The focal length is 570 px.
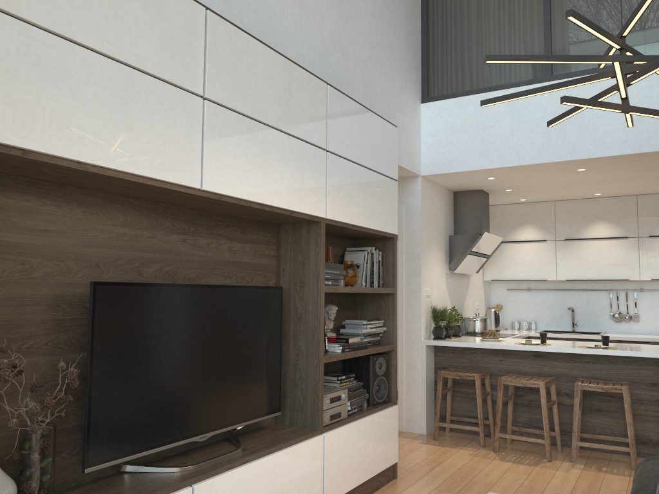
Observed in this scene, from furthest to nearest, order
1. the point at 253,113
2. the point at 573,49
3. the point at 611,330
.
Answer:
1. the point at 611,330
2. the point at 573,49
3. the point at 253,113

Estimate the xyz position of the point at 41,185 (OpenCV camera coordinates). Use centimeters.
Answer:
(-106, -23, 210)

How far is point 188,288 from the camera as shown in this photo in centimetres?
254

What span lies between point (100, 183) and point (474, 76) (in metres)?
4.06

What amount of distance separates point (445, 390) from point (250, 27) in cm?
350

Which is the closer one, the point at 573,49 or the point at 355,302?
the point at 355,302

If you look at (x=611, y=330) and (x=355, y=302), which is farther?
(x=611, y=330)

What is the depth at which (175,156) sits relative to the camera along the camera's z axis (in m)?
2.24

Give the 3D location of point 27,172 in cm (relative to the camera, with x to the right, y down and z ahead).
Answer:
(-103, -25, 195)

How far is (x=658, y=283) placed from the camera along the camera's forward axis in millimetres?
6436

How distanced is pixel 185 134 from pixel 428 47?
153 inches

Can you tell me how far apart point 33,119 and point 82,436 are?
122 centimetres

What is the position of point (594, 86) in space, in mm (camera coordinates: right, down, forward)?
(2181, -1322, 4701)

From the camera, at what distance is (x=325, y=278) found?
3.31 m

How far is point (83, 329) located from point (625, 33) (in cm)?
241

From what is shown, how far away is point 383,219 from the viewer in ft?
12.7

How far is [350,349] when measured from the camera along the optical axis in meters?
3.49

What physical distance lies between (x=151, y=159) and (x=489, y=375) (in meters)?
3.93

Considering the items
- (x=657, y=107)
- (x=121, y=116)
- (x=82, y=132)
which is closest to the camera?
(x=82, y=132)

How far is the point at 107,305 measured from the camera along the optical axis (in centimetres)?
217

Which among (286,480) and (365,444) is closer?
(286,480)

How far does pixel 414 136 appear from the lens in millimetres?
5312

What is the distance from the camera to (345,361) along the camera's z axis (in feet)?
12.9
